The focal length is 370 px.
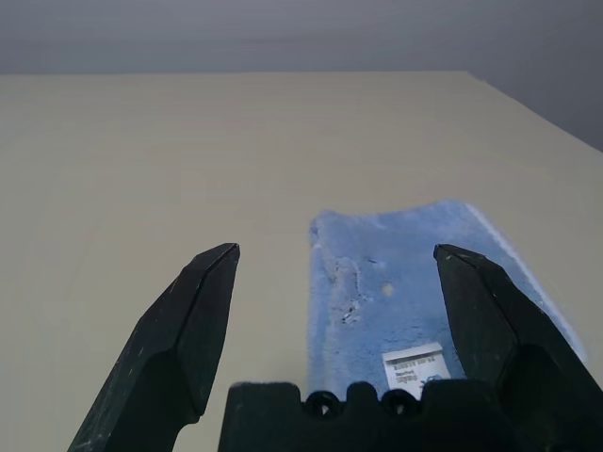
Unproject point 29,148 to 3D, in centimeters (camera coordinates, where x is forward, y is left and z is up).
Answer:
(48.9, 35.5, 10.5)

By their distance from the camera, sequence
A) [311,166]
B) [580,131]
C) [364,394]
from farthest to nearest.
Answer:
[580,131], [311,166], [364,394]

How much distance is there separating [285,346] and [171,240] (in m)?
0.14

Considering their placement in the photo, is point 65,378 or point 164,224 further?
point 164,224

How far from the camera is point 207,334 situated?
0.10 m

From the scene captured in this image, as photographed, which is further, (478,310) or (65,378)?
(65,378)

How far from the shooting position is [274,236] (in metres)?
0.30

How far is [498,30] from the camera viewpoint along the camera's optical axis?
85.9cm

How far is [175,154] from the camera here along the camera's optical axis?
458 mm

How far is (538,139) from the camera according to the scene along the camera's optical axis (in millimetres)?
486

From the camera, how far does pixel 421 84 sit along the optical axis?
2.580 feet

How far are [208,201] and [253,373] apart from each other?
0.20m

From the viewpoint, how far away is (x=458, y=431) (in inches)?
2.40

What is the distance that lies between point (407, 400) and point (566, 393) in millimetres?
32

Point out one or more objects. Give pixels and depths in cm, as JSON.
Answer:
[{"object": "blue cloth", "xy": [415, 282], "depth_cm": 19.5}]

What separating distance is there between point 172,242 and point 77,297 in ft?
0.26

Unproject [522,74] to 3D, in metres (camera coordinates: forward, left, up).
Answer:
(0.927, -0.563, 0.383)

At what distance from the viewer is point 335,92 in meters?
0.73
